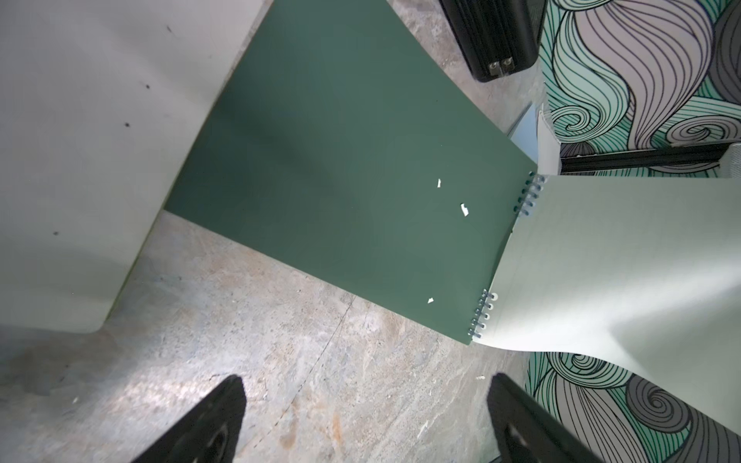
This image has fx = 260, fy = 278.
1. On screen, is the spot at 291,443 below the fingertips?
Yes.
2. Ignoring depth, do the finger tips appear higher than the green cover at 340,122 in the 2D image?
No.
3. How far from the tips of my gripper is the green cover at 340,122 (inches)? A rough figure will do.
The green cover at 340,122 lies roughly 6 in from the fingertips.
